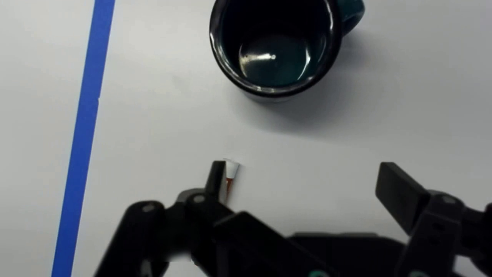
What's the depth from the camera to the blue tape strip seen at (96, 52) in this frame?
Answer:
around 325 millimeters
